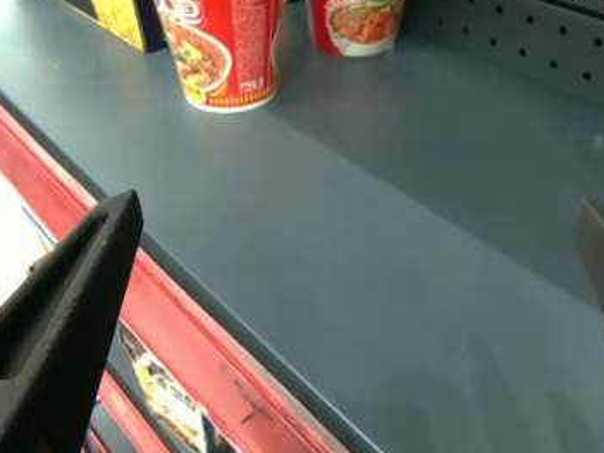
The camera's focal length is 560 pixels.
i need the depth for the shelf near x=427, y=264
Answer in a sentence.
I'd say 29.6 cm.
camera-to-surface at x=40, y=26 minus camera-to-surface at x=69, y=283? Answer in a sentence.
I'd say 40.5 cm.
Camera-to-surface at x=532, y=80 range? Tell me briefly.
43.1 cm, roughly.
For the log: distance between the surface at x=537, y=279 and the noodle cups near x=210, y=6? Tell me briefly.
Around 24.9 cm, point to point.
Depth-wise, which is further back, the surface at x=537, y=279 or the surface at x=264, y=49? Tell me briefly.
Probably the surface at x=264, y=49.
